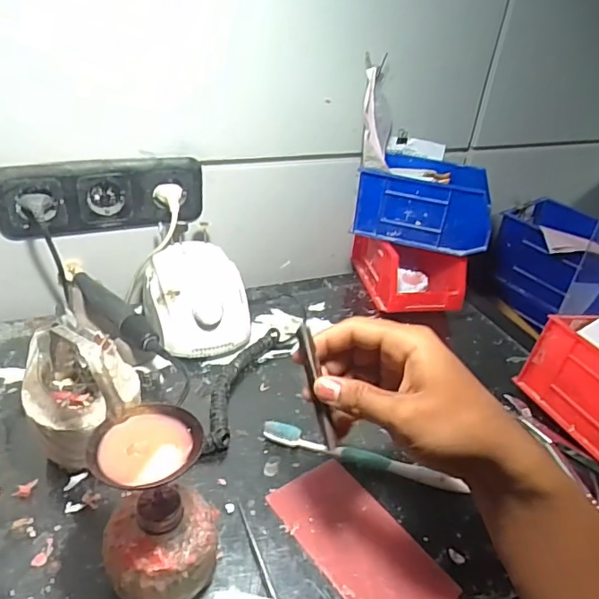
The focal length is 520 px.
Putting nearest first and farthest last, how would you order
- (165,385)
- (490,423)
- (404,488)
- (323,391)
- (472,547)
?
(490,423) < (323,391) < (472,547) < (404,488) < (165,385)

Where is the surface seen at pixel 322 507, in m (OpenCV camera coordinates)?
(0.019, 0.170, 0.421)

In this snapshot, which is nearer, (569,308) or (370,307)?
(569,308)

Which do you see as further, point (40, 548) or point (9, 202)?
point (9, 202)

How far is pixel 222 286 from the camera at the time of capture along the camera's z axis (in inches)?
22.26

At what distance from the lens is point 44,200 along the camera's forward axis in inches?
21.66

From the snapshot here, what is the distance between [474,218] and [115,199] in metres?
0.416

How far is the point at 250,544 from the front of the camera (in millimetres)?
388

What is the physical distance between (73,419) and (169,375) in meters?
0.154

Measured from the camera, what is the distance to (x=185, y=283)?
0.553m

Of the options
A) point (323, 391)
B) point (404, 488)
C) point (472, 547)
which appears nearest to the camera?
point (323, 391)

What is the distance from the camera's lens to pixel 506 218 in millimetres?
823

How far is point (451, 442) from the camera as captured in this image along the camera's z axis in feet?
1.009

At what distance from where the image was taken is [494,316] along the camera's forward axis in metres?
0.687

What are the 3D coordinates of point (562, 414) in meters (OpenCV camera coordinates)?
(0.257, 0.112, 0.503)

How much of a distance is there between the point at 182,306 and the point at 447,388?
1.020ft

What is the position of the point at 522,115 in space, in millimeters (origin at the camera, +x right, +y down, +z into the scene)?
(432, -356, 999)

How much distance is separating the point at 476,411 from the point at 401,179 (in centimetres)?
35.6

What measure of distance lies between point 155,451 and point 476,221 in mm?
441

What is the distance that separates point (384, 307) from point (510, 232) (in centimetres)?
31.3

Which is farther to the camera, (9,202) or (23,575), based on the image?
(9,202)

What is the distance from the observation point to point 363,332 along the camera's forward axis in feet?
1.159

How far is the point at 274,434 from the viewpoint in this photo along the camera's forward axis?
0.471m
